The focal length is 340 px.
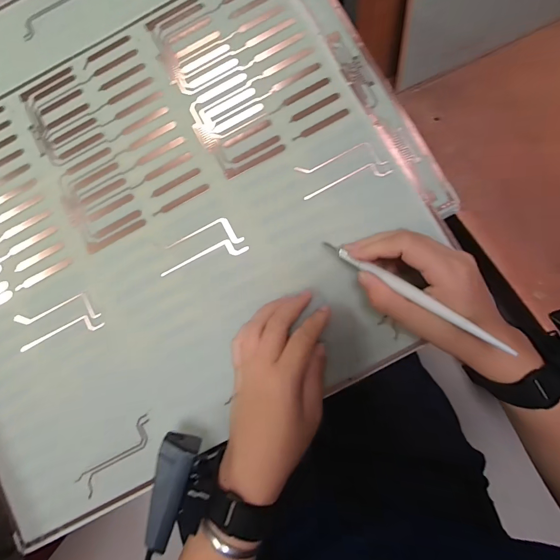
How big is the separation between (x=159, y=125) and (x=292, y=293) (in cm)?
22.0

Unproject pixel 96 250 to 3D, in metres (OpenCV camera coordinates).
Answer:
(-0.185, -0.031, 0.321)

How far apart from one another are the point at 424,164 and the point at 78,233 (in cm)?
35.0

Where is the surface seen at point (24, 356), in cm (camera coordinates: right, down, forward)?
(-25.6, 7.5, 32.4)

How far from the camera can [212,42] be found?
32.4 cm

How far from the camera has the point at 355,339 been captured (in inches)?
13.14

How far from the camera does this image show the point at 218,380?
0.33 metres

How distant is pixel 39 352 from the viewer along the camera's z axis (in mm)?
324

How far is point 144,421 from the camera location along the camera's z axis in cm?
33.0

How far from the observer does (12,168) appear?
0.32m

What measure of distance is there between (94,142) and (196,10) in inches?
7.08

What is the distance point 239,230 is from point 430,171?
19.1cm

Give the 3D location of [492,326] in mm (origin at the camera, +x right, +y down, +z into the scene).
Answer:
(155, 31, 285)

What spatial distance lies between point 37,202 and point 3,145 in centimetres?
7.6

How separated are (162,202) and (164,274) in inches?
2.87

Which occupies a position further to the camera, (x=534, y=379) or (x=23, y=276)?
(x=23, y=276)

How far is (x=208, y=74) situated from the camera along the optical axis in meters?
0.32

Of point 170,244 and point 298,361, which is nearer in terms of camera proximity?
point 298,361

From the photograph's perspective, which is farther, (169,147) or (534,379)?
(169,147)

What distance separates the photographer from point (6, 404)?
1.055 feet

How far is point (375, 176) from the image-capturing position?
1.095ft
